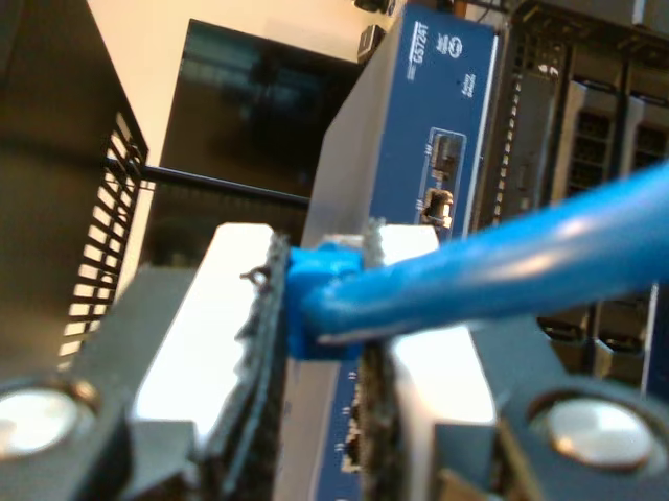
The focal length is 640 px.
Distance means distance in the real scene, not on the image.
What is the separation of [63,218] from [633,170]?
31.5 cm

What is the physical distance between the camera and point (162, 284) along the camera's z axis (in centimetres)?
8.7

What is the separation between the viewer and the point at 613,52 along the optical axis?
0.948 feet

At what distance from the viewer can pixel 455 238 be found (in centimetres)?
27.5

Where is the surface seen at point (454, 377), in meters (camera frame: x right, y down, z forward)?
(0.012, 0.014, 0.071)

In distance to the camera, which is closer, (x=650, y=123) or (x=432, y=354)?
(x=432, y=354)

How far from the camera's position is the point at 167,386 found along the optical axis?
0.068 meters

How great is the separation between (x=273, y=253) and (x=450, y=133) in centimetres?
19.7

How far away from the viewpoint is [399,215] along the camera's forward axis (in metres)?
0.271

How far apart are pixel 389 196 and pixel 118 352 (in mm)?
205

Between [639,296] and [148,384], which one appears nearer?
[148,384]

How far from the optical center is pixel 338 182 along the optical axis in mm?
355

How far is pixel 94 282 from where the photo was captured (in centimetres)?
50.3

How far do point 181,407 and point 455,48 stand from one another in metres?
0.254

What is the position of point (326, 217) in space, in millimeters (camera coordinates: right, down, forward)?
(-9, -18, 365)

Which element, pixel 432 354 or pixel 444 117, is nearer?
pixel 432 354

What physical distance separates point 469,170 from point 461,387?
0.720 ft

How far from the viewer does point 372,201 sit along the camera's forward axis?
269 millimetres

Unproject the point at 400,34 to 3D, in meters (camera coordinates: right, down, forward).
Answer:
(0.026, -0.095, 0.284)

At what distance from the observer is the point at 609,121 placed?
282 mm
